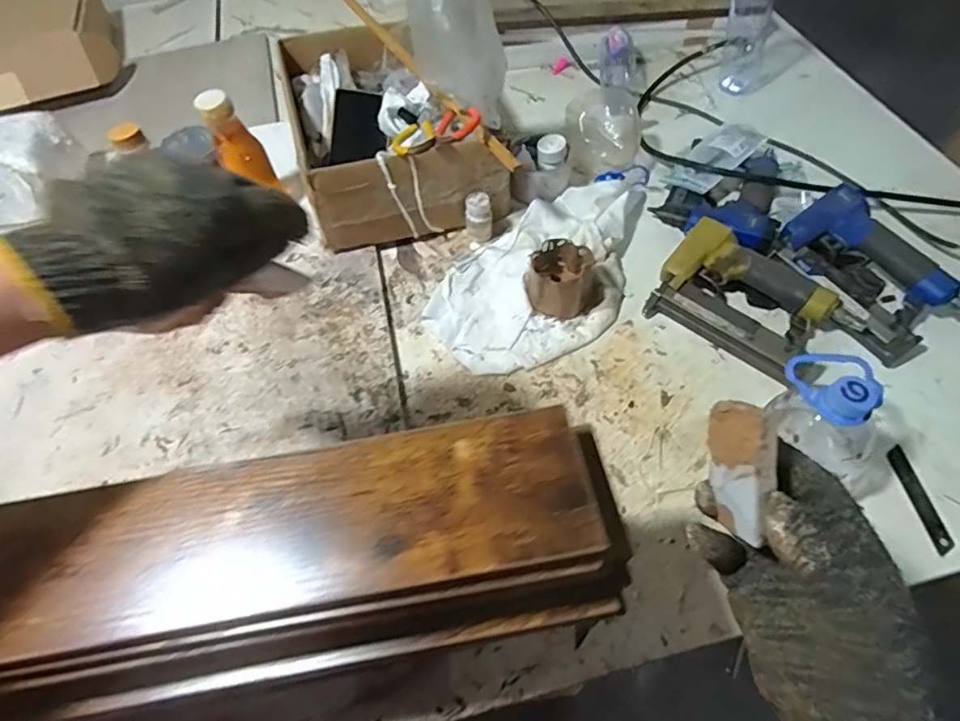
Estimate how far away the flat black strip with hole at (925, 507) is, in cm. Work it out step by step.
Opposite edges: (892, 448), (948, 552)
Actual size ≈ 10.6 cm
Apparent size = √((948 − 892)² + (552 − 448)²) = 118 px
Focal length ≈ 540 px
Distance = focal length × actual size ÷ apparent size = 540 × 10.6 ÷ 118 = 48.5 cm
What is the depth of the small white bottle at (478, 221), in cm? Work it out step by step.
Opposite edges: (476, 191), (481, 244)
Actual size ≈ 6.8 cm
Apparent size = √((481 − 476)² + (244 − 191)²) = 53 px
Distance = focal length × actual size ÷ apparent size = 540 × 6.8 ÷ 53 = 69.3 cm
